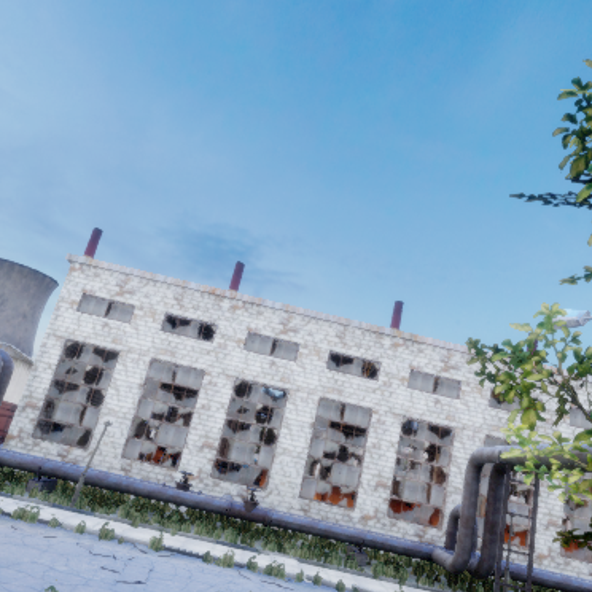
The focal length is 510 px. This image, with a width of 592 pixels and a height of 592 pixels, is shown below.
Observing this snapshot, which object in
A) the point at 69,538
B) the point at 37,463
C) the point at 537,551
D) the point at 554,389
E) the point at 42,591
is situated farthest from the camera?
the point at 554,389

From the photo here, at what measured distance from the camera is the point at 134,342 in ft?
87.9

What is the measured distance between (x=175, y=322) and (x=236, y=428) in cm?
1362

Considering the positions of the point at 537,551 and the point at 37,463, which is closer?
the point at 37,463

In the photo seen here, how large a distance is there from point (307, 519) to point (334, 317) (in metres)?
10.8

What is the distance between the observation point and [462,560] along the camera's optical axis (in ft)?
58.7

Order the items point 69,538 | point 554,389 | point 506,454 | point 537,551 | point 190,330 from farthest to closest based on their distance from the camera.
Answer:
point 190,330
point 554,389
point 537,551
point 69,538
point 506,454

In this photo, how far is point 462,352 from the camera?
27603mm

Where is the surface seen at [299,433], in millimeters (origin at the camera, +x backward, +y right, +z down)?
(-25845, 238, 7182)

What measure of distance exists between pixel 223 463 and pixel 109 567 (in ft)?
56.7

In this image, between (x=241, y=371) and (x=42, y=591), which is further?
(x=241, y=371)

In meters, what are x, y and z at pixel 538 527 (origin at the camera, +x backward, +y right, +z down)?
(-25.09, 12.38, 11.89)

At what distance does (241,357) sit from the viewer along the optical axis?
26.9 m

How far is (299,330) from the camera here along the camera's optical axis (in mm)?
27551

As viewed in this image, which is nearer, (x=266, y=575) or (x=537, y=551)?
(x=266, y=575)

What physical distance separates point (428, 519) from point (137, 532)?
17.0m

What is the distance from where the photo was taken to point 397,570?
1916 centimetres

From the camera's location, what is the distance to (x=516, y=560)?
80.5ft

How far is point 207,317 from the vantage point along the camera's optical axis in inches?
1081

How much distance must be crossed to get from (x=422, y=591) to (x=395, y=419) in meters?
9.58

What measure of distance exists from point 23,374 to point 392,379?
50416 mm

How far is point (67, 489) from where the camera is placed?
2105 cm

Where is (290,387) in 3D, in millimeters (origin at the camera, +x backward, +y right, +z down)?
(-26555, -256, 4926)
